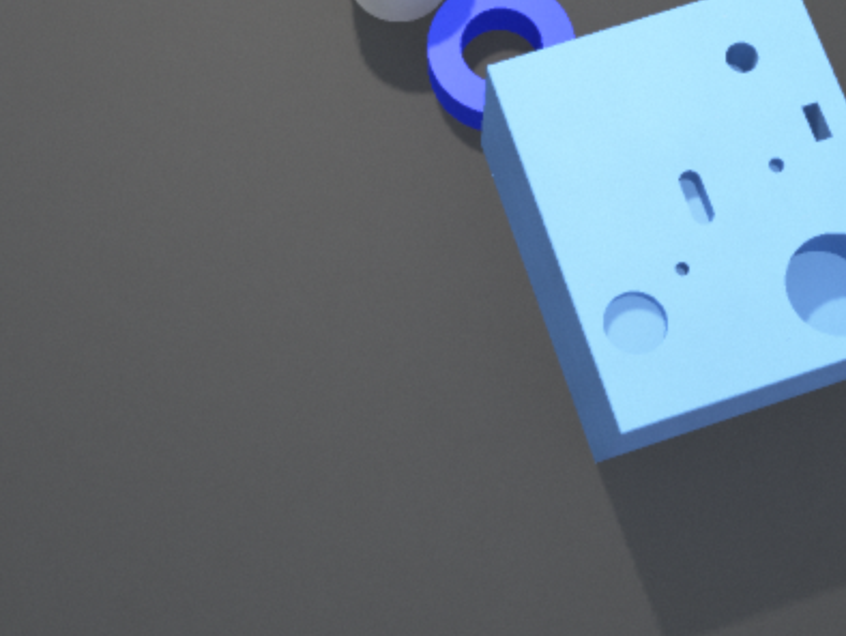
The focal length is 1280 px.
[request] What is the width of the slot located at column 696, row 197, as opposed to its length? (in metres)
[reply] 0.007
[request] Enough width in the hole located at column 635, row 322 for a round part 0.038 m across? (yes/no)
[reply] no
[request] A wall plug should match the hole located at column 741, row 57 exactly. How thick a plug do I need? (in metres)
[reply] 0.011
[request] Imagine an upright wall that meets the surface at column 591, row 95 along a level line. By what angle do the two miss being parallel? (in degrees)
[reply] 90
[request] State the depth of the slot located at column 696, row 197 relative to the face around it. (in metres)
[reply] 0.009
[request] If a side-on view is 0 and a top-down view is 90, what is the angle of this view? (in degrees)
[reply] 76
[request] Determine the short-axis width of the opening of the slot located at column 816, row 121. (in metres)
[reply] 0.006
